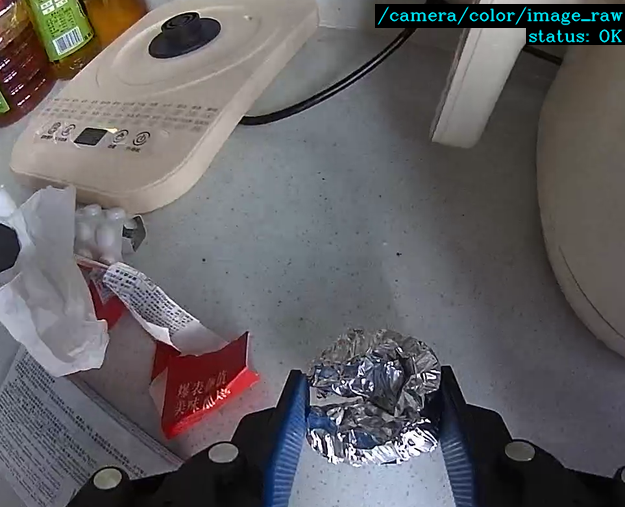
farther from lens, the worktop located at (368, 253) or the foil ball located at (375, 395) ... worktop
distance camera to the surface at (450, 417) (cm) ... 9.3
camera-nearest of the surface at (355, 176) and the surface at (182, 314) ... surface at (182, 314)
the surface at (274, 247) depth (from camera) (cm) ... 19.3
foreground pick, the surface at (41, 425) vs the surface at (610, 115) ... surface at (610, 115)
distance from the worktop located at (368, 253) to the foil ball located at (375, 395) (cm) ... 8.8
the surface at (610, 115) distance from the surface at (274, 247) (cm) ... 15.7
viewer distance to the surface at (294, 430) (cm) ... 9.9
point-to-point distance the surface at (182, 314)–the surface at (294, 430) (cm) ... 7.3
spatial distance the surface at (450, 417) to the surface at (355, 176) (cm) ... 14.6
